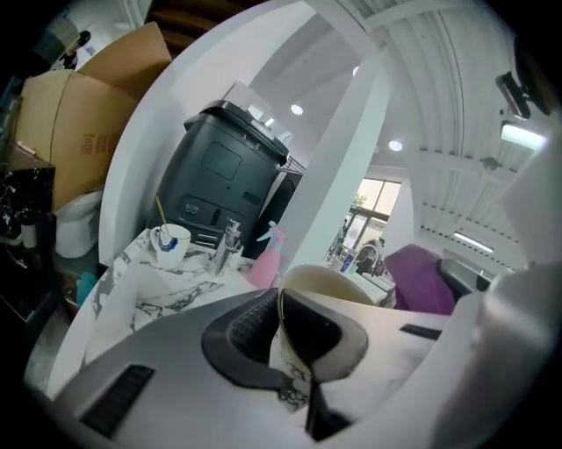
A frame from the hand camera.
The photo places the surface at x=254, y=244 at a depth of 0.95 m.
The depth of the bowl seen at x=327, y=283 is 0.13 m.
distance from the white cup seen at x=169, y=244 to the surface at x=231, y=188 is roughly 0.42 m
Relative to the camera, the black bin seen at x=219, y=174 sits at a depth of 0.54 m.
